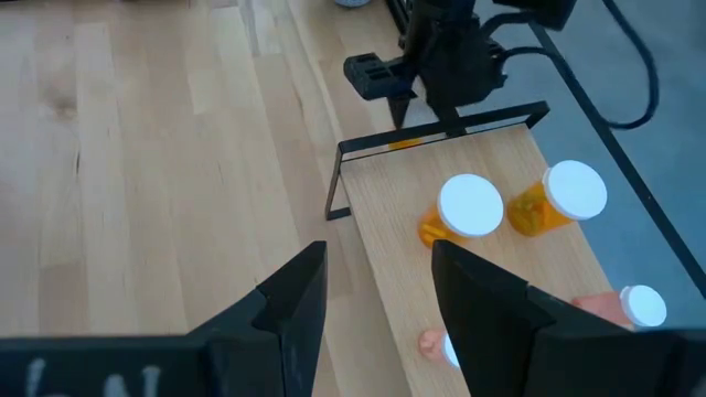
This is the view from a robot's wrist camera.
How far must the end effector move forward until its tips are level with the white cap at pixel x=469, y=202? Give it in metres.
0.13 m
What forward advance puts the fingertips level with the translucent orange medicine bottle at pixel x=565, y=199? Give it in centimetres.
15 cm
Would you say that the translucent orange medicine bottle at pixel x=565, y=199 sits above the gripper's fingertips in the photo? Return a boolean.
True
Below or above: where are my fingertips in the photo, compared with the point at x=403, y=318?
Above
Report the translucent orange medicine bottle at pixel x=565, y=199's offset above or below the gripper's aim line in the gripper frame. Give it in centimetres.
Down by 4 cm
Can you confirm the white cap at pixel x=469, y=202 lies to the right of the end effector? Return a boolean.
True
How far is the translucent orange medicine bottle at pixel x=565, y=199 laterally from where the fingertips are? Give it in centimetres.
Right by 15 cm
